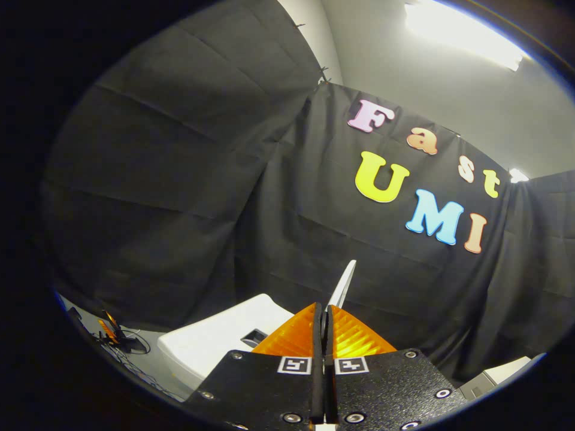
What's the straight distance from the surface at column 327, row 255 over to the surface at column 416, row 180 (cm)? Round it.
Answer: Straight line: 73 cm.
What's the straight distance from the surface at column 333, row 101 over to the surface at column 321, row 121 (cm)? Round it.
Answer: Straight line: 26 cm.
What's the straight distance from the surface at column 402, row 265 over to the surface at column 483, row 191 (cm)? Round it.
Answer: Straight line: 93 cm.
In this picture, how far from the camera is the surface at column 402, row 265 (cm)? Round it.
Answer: I'd say 86 cm.
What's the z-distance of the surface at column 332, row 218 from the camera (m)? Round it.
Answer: Depth: 0.98 m.
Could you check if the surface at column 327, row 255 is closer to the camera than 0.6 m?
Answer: No.
